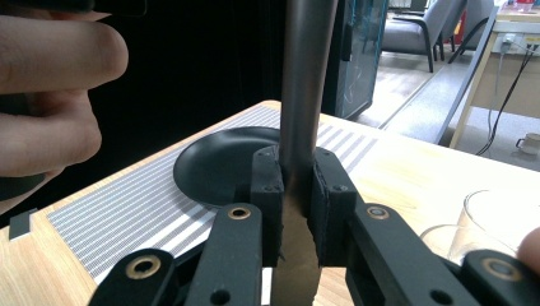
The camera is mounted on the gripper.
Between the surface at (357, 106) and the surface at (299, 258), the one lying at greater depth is the surface at (357, 106).
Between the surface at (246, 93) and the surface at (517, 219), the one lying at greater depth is the surface at (246, 93).
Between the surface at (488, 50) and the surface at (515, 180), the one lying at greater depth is the surface at (488, 50).
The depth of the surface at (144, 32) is 103 centimetres.
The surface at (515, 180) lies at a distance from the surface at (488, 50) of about 117 centimetres.
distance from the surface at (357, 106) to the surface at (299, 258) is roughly 196 centimetres
